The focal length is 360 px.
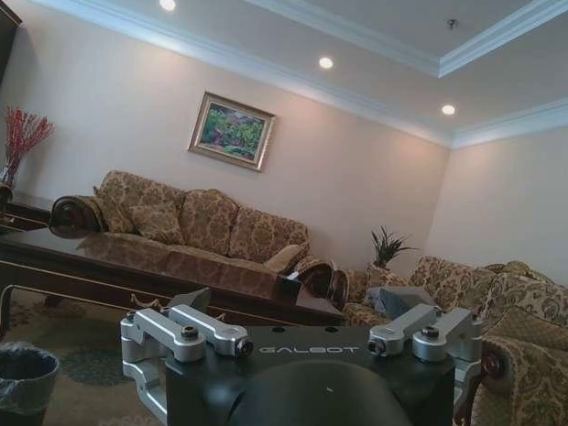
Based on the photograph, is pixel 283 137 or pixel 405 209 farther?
pixel 405 209

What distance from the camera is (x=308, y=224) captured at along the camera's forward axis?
13.160ft

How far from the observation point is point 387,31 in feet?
9.627

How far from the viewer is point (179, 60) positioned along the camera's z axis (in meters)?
3.651

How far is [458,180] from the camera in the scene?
4.134 meters

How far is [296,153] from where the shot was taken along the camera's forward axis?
3963 millimetres

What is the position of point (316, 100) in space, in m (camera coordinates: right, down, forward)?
(0.362, -1.257, 4.006)

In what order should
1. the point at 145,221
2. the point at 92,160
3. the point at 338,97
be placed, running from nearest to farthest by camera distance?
1. the point at 145,221
2. the point at 92,160
3. the point at 338,97

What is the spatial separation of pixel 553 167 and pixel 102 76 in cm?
421.3

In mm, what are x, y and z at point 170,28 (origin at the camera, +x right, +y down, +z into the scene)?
(-1147, -1870, 3601)

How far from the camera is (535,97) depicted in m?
3.133

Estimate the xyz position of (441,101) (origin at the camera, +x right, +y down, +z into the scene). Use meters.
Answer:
(1.610, -1.147, 3.684)

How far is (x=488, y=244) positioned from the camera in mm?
3474

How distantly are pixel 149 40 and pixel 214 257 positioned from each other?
230.1 cm

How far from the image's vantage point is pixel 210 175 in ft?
12.371

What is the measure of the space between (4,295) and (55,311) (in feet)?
2.275

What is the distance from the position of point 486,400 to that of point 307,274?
171.9 cm

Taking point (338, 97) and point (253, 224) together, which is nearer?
point (253, 224)

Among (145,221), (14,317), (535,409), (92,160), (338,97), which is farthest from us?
(338,97)

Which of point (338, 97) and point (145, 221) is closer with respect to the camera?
point (145, 221)

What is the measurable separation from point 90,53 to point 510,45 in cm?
362.8

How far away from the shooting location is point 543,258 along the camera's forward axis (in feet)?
9.454

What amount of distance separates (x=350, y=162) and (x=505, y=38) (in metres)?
1.904
